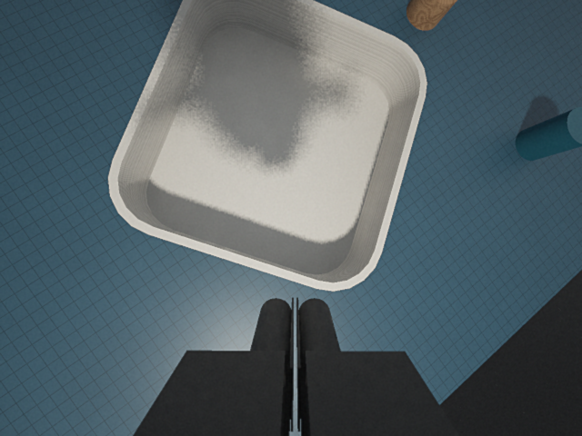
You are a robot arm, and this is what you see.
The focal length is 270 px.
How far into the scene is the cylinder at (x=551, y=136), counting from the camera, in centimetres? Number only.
27

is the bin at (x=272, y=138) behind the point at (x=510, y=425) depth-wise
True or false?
False

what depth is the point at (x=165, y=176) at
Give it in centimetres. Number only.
25

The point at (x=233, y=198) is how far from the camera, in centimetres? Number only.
26

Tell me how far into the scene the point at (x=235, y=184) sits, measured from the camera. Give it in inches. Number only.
10

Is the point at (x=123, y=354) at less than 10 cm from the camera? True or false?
False

